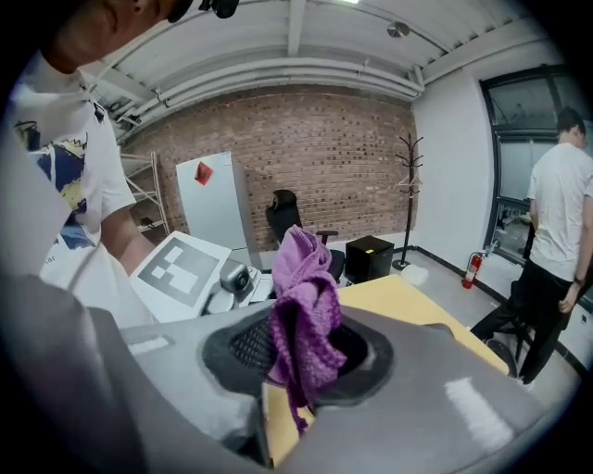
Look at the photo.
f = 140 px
**Question:** Straight-line distance, the spot at pixel (257,243) to the spot at pixel (334,141) (meters)? Use a full sentence.
**Answer:** The 3D distance between the spot at pixel (257,243) and the spot at pixel (334,141) comes to 1.68 m.

**Question:** Which has the lower depth value, the spot at pixel (237,197) or the spot at pixel (177,190)? Use a full sentence.
**Answer:** Of the spot at pixel (237,197) and the spot at pixel (177,190), the lower depth value goes to the spot at pixel (237,197).

**Question:** Quick one: the spot at pixel (183,205) or the spot at pixel (362,154), which is farther out from the camera? Use a full sentence.
**Answer:** Between the spot at pixel (183,205) and the spot at pixel (362,154), the one that lies farther from the camera is the spot at pixel (362,154).

**Question:** Give the 3D distance separating the spot at pixel (177,190) and the spot at pixel (183,205). I need it in meters. Use a full sentence.
**Answer:** The actual distance between the spot at pixel (177,190) and the spot at pixel (183,205) is close to 0.86 m.

